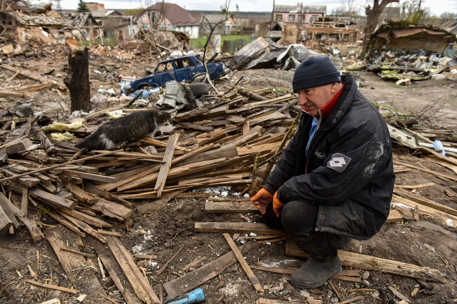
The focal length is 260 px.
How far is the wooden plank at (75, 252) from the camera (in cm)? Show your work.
Edge pixels: (60, 247), (94, 257)
Real size ≈ 39.5 cm
Apparent size = √((94 − 60)² + (257 − 247)²) = 35 px
Distance from the camera = focal length × real size / apparent size = 260 × 39.5 / 35 = 293.4 cm
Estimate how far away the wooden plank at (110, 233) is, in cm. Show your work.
Edge pixels: (97, 231), (121, 235)
Real size ≈ 29.0 cm
Apparent size = √((121 − 97)² + (235 − 231)²) = 24 px
Distance from the camera = focal length × real size / apparent size = 260 × 29.0 / 24 = 314.2 cm
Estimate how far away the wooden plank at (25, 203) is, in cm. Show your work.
Edge pixels: (25, 187), (23, 215)
Real size ≈ 35.5 cm
Apparent size = √((25 − 23)² + (215 − 187)²) = 28 px
Distance from the camera = focal length × real size / apparent size = 260 × 35.5 / 28 = 329.6 cm
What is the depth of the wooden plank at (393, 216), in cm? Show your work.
Edge pixels: (387, 217), (402, 217)
Real size ≈ 19.8 cm
Apparent size = 402 − 387 = 15 px
Distance from the camera = focal length × real size / apparent size = 260 × 19.8 / 15 = 343.2 cm
